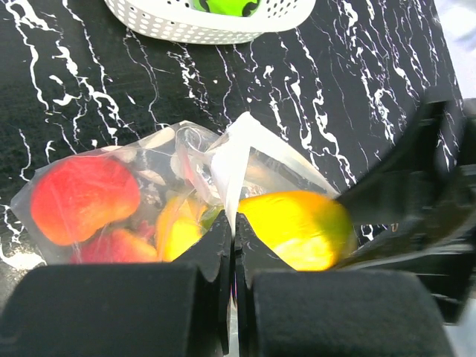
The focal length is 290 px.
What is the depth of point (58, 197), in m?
0.251
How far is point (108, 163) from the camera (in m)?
0.281
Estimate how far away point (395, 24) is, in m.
0.521
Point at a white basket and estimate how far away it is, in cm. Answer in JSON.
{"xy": [172, 20], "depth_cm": 24.5}
